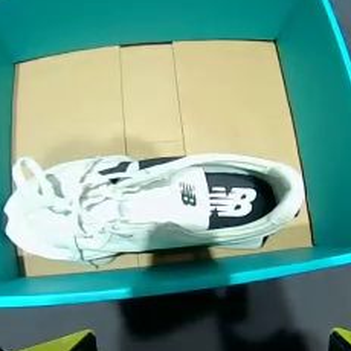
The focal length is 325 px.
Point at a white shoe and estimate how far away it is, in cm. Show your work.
Pixel: (153, 206)
Edges: (153, 163), (154, 252)
Apparent span = √((154 − 153)² + (252 − 163)²) = 89 px
Real span ≈ 7.5 cm
Distance = focal length × real span / apparent span = 325 × 7.5 / 89 = 27.4 cm
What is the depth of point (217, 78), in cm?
37.9
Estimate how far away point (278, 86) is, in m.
0.394
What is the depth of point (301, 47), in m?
0.338
